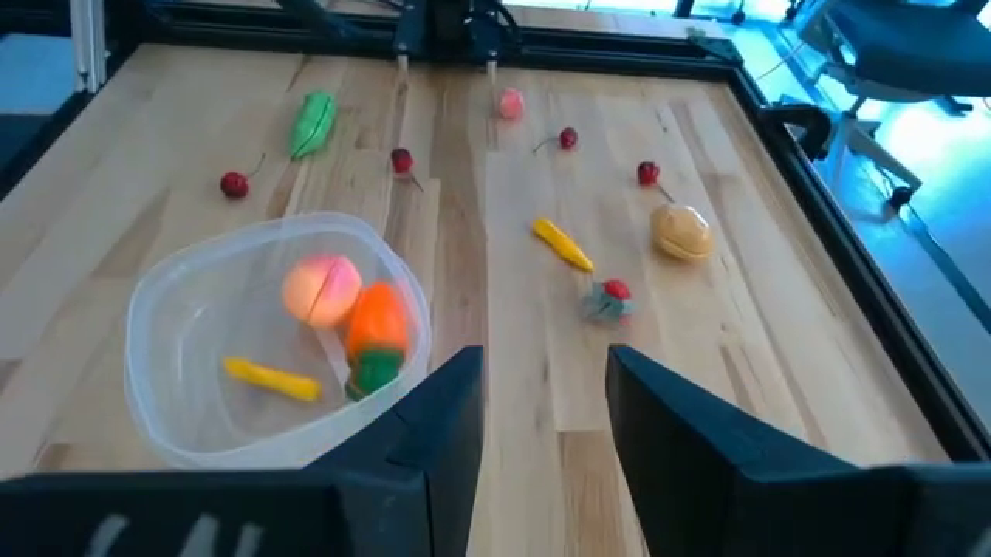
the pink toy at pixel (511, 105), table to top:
23 millimeters.
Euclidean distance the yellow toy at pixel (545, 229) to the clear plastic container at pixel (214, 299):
267 millimeters.
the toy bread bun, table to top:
37 millimeters.
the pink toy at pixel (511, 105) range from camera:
547 millimeters.
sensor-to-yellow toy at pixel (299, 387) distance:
326 millimeters.
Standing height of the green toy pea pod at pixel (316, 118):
25 millimeters.
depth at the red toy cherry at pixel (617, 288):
379 millimeters.
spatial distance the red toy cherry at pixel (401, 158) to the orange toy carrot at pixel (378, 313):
198 millimeters.
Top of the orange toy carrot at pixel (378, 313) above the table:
41 millimeters.
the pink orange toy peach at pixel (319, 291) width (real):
50 millimeters.
